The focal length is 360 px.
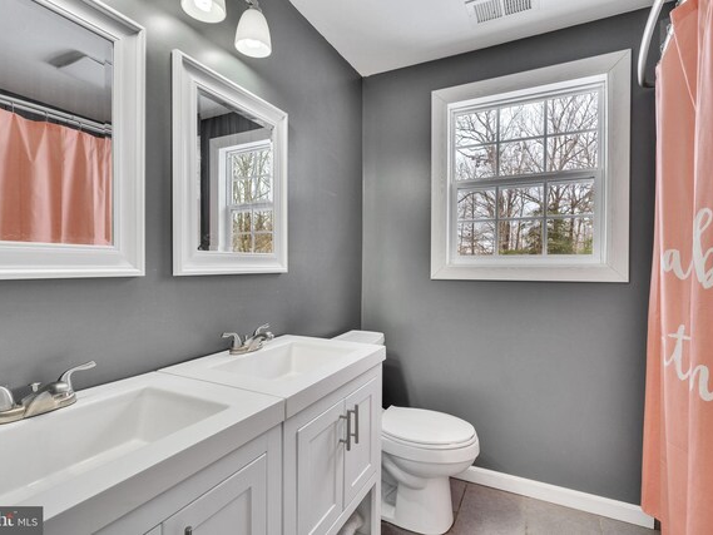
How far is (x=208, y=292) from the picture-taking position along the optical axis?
4.35 ft

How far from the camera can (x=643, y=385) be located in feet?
5.65

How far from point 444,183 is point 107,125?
5.51ft

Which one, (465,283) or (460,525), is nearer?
(460,525)

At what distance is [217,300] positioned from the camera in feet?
4.47

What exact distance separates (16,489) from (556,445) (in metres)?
2.15

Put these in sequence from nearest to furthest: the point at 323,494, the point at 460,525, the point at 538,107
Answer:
1. the point at 323,494
2. the point at 460,525
3. the point at 538,107

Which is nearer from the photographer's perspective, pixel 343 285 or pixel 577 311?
pixel 577 311

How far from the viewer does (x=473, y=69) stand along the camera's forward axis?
6.83ft

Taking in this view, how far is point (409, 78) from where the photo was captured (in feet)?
7.39

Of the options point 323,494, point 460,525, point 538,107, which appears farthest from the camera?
point 538,107

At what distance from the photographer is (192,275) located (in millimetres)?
1241

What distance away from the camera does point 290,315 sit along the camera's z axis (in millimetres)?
1746

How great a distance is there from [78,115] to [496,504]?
238 cm

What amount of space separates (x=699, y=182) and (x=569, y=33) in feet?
4.26

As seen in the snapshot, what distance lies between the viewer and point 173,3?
1189 millimetres

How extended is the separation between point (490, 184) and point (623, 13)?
98 cm

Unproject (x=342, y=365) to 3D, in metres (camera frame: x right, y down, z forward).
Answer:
(-0.05, 0.33, 1.20)

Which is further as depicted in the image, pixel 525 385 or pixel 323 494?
pixel 525 385

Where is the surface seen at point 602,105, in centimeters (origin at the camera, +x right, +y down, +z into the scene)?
(127, -84, 185)

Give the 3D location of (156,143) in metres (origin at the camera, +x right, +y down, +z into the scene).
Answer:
(-0.63, -0.39, 1.14)

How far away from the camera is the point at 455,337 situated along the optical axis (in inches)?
83.5

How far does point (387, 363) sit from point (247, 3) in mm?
1979
